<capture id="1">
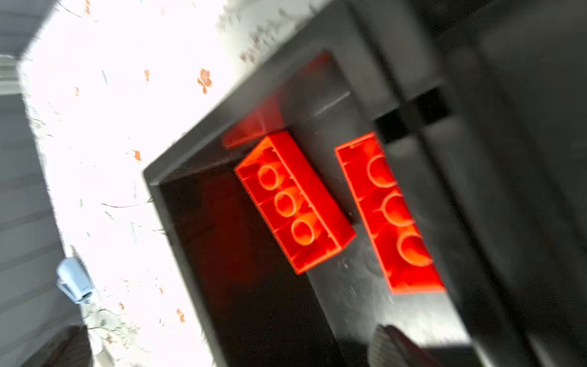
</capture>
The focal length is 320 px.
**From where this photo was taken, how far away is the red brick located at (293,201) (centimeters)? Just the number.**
17.3

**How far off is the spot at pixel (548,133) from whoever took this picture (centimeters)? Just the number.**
13.4

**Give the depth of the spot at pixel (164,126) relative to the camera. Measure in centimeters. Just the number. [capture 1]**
26.2

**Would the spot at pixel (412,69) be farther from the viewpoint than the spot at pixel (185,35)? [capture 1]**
no

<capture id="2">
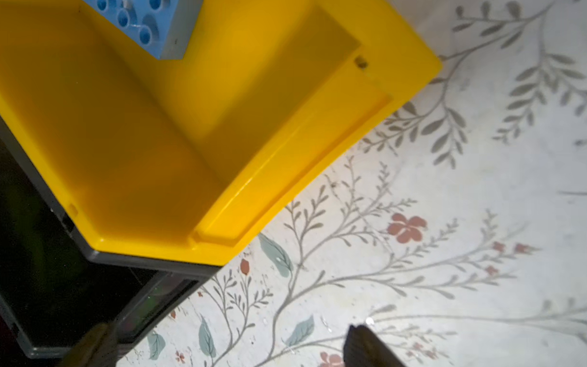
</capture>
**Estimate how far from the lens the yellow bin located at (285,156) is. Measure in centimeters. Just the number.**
12.0

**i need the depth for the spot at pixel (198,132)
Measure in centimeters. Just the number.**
17.4

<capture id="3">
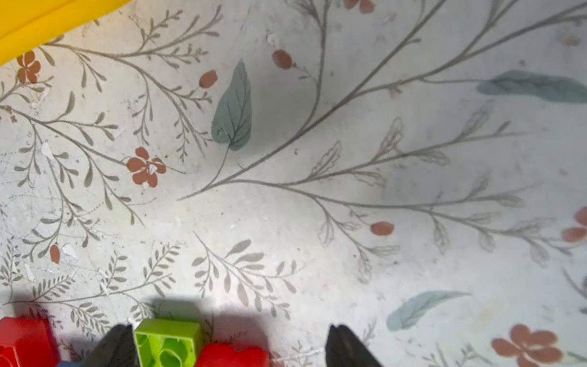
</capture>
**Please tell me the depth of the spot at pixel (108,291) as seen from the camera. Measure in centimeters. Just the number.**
16.3

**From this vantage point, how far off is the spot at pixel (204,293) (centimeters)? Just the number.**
15.6

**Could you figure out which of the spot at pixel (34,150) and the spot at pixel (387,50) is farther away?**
spot at pixel (34,150)

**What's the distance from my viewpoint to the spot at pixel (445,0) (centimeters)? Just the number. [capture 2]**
12.4

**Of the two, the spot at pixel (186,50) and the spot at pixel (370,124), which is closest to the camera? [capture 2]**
spot at pixel (370,124)

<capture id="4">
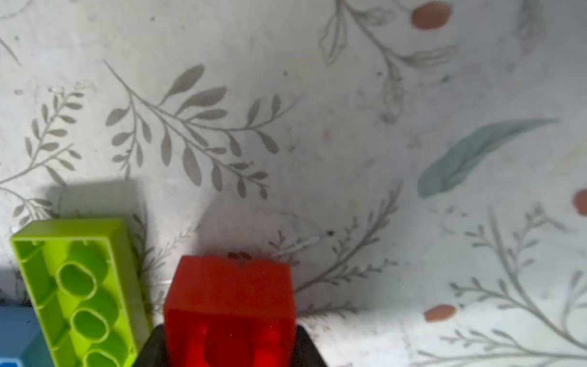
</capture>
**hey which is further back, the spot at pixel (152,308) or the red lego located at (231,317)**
spot at pixel (152,308)

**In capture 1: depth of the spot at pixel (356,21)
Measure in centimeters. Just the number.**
8.6

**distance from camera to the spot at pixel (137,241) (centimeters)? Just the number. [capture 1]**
33.1

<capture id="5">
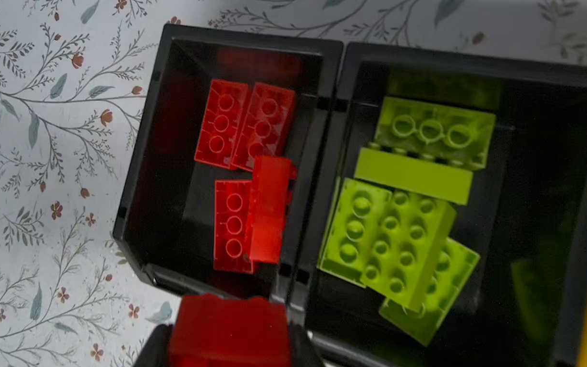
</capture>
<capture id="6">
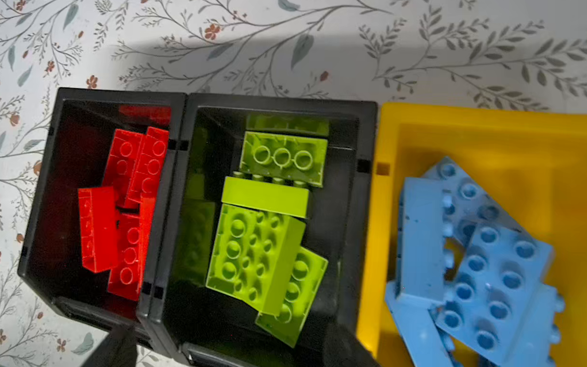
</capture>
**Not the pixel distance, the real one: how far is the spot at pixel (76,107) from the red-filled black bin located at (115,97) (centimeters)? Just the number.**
5.1

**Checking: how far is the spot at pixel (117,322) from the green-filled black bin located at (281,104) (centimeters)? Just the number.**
20.1

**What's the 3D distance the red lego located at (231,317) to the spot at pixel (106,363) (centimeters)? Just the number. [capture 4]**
6.3

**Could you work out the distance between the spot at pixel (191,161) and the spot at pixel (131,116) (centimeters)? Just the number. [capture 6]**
8.9

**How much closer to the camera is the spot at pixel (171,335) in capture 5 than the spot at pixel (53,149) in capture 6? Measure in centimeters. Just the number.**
14.3

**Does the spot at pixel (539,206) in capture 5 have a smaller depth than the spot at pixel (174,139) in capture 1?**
yes

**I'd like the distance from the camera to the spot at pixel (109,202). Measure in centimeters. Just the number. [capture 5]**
28.5

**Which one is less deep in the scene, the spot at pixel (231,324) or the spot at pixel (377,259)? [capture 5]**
spot at pixel (231,324)

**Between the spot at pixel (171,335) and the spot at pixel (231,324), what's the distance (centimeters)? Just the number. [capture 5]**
1.5

